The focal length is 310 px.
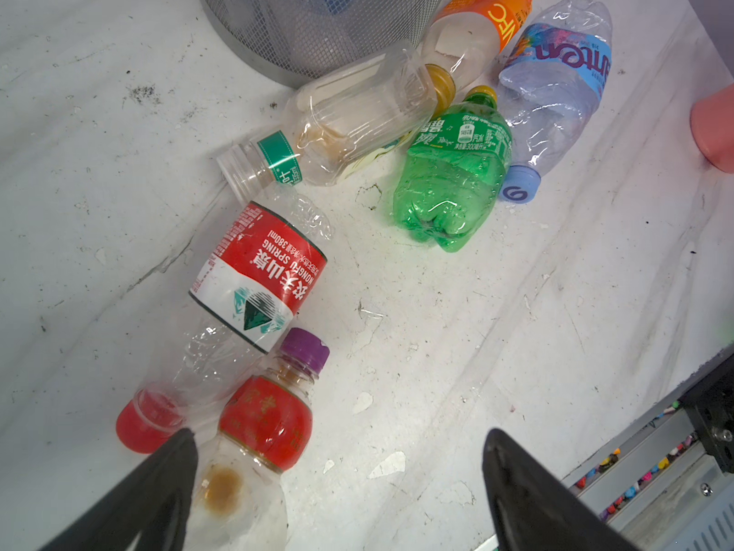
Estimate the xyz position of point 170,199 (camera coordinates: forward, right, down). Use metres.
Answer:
(0.219, -0.147, -0.053)

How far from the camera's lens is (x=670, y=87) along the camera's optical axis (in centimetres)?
41.0

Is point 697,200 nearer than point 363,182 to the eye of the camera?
No

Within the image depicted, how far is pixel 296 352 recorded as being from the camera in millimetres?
196

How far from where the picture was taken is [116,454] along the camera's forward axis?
0.604 feet

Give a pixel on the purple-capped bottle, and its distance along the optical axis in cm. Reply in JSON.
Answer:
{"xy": [265, 425], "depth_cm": 16.7}

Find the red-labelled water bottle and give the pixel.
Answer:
[253,277]

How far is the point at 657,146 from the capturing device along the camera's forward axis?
0.38m

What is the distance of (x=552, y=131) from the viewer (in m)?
0.27

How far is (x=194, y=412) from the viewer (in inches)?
6.87

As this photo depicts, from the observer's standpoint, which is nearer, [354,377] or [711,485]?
[354,377]

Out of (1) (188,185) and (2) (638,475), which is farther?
(2) (638,475)

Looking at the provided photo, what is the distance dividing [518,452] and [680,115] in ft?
1.70

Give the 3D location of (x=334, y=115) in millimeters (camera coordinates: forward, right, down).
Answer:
(214, -24, -105)

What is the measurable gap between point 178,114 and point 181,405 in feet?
0.67

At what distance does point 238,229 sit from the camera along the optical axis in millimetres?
180

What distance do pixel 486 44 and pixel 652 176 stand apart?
250 millimetres

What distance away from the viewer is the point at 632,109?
383 millimetres

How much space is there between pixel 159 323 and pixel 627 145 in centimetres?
49.3
